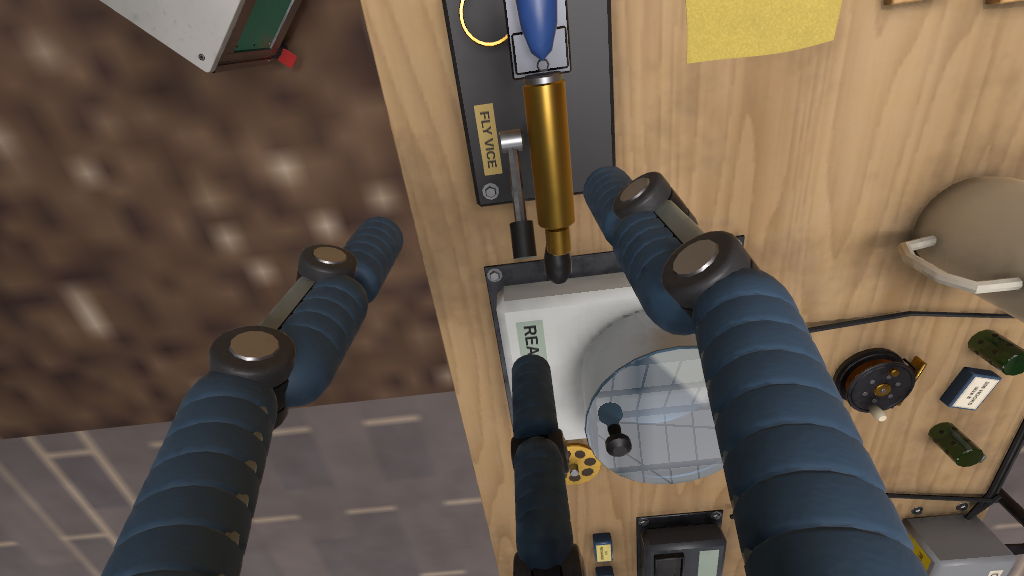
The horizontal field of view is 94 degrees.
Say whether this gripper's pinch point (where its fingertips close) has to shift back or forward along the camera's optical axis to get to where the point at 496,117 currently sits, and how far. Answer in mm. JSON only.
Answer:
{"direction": "forward", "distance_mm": 245}

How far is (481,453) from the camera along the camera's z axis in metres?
0.620

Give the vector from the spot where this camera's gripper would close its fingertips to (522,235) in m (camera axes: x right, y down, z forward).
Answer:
(0.008, -0.029, 0.111)

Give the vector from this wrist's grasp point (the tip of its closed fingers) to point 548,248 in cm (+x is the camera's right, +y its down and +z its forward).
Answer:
(2.6, -2.5, 14.9)

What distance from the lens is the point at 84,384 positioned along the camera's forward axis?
5.263 feet

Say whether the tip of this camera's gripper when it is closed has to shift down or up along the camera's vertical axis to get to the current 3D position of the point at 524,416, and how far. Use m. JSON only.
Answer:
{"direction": "down", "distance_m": 0.045}

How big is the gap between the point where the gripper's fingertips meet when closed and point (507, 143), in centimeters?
14.2

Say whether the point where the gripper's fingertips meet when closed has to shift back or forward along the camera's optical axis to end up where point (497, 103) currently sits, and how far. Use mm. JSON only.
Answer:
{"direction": "forward", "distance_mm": 240}

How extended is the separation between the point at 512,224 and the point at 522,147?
0.151 ft

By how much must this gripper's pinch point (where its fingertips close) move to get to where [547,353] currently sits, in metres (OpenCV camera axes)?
(0.038, 0.066, 0.317)

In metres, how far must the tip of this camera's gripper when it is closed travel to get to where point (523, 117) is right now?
0.285

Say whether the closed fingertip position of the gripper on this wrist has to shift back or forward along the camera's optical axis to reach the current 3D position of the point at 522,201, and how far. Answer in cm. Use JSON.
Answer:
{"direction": "forward", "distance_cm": 11.6}

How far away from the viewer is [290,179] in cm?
127.9

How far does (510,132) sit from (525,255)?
73 mm

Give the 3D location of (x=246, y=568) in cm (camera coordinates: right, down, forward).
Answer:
(-114.6, 121.1, 208.8)

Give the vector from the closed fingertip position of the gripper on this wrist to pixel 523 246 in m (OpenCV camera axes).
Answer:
(0.009, -0.023, 0.111)

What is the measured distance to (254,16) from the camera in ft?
2.941

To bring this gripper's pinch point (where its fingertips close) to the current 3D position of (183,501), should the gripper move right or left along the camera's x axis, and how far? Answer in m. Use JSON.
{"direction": "left", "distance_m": 0.043}

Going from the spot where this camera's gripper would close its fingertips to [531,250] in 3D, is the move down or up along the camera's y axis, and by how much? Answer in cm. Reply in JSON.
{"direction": "up", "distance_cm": 2.1}
